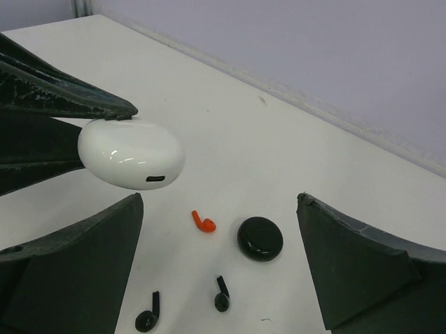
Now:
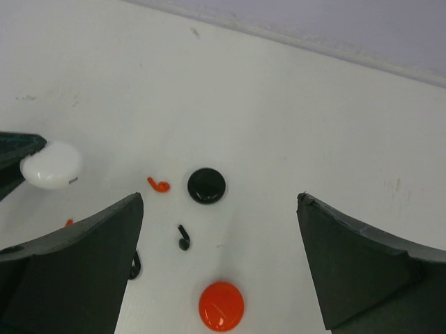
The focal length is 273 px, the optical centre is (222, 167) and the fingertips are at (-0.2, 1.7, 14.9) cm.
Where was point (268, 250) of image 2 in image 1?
out of view
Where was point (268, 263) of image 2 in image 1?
out of view
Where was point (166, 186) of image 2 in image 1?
[211, 226]
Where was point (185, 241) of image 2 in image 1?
[222, 298]
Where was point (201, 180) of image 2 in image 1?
[254, 229]
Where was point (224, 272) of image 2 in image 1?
out of view
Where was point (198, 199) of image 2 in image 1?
[248, 250]
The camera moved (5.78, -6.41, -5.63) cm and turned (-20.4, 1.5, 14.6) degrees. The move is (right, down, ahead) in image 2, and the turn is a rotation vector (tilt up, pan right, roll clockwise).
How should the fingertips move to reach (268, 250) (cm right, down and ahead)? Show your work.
Same point in image 1: out of view, so can't triangulate
Estimated depth: about 33.2 cm
Right of the camera = (x - centre x) * depth / focal length = (268 - 222) * 33.2 / 273 = 5.6 cm
Down from the camera = (y - centre y) * depth / focal length = (250 - 167) * 33.2 / 273 = 10.1 cm
From the fingertips = (right, down, depth) - fingertips = (5.6, 10.1, 33.2) - (-0.2, 1.7, 14.9) = (5.8, 8.4, 18.3) cm
Would closing now pinch that exact spot? no
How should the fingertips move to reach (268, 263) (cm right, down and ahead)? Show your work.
Same point in image 1: out of view, so can't triangulate
Estimated depth: about 32.5 cm
Right of the camera = (x - centre x) * depth / focal length = (268 - 222) * 32.5 / 273 = 5.5 cm
Down from the camera = (y - centre y) * depth / focal length = (263 - 167) * 32.5 / 273 = 11.4 cm
From the fingertips = (right, down, depth) - fingertips = (5.5, 11.4, 32.5) - (-0.2, 1.7, 14.9) = (5.7, 9.7, 17.6) cm
Would closing now pinch that exact spot? no
